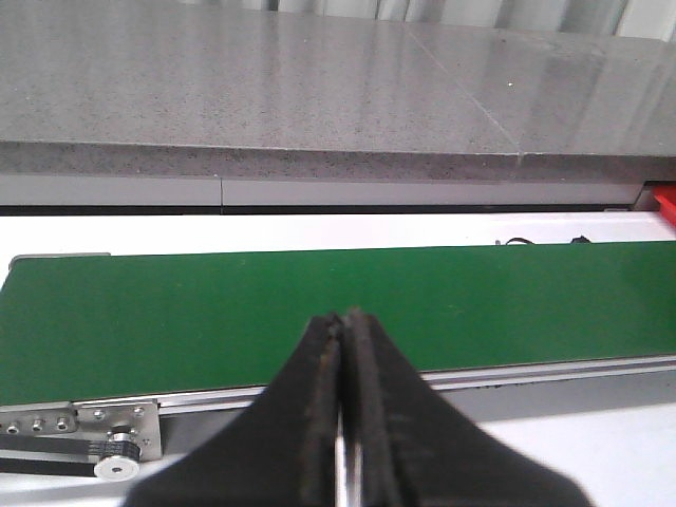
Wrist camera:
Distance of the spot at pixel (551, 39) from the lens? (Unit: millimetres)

~1195 mm

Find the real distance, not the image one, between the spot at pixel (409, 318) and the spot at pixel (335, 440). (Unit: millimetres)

~356 mm

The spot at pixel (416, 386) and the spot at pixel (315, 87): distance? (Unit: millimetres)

~738 mm

